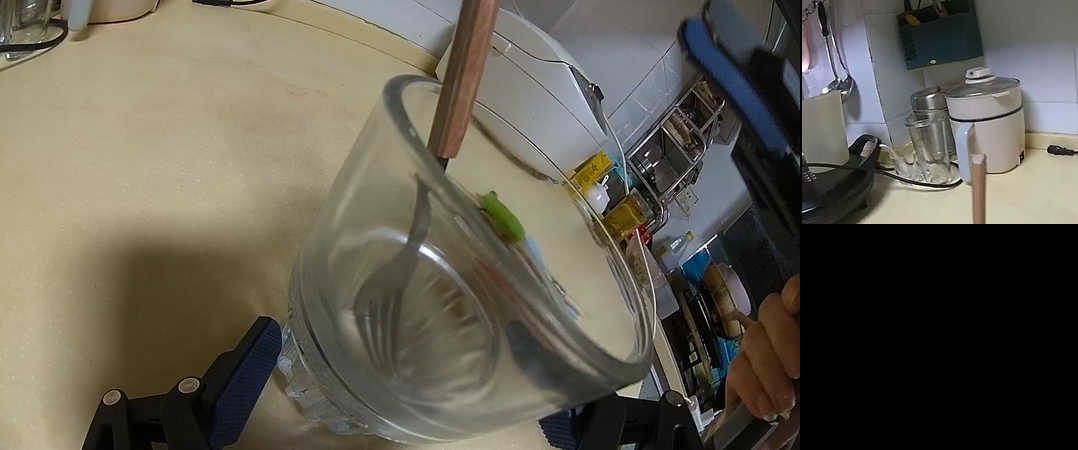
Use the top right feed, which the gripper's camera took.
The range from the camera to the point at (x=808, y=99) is 51 cm.
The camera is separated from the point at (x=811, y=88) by 96 cm.
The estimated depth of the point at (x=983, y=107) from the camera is 51 cm.
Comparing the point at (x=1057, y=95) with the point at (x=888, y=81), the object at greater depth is the point at (x=888, y=81).
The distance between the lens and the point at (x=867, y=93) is 72 cm.
